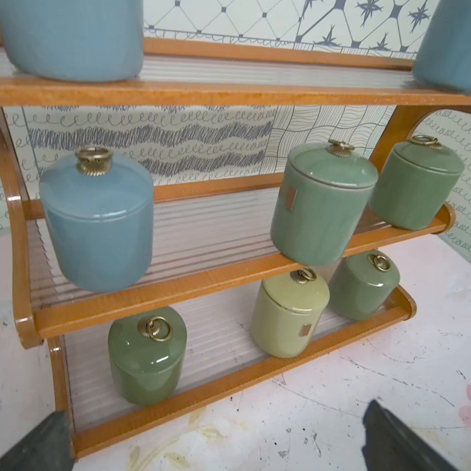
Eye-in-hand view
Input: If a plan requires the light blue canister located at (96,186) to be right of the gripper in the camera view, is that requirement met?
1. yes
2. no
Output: 2. no
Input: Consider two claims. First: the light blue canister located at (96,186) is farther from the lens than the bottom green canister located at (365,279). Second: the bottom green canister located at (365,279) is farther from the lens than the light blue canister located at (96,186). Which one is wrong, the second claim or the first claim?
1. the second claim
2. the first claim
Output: 2. the first claim
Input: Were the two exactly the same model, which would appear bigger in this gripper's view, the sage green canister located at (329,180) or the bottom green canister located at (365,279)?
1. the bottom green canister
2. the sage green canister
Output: 2. the sage green canister
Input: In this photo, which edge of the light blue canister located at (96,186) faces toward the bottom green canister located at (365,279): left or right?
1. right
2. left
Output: 1. right
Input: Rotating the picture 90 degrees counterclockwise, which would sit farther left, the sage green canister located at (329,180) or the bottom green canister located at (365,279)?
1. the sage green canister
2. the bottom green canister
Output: 1. the sage green canister
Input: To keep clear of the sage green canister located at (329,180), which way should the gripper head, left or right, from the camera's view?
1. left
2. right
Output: 1. left
